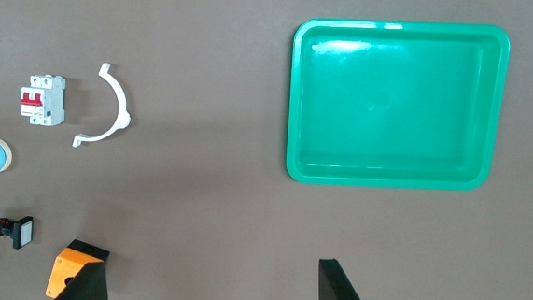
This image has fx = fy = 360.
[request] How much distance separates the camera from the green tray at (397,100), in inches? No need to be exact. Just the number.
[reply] 23
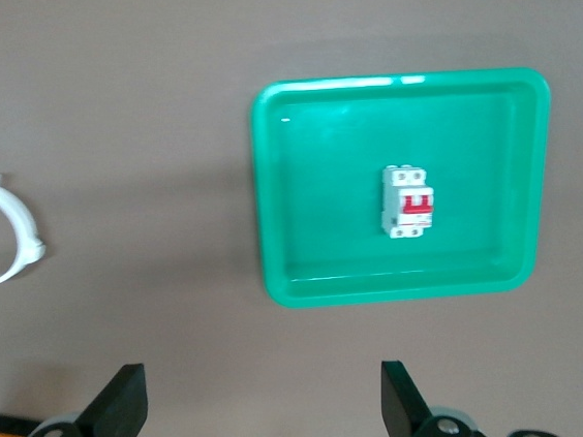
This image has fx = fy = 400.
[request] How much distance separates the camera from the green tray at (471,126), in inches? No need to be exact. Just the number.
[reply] 19
